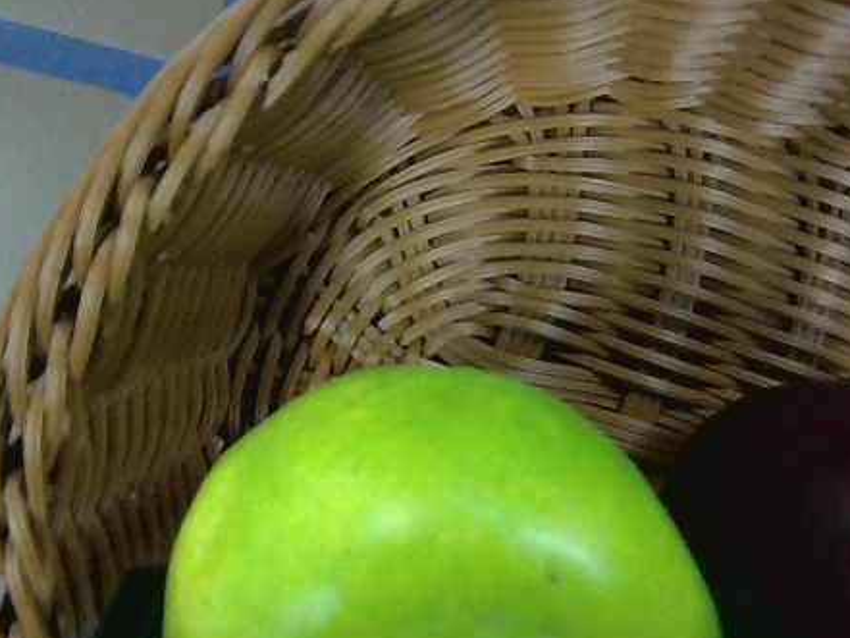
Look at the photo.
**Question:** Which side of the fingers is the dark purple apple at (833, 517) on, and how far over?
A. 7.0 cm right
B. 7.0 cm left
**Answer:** A

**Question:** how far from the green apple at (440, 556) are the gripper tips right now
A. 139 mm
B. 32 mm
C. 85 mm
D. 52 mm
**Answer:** D

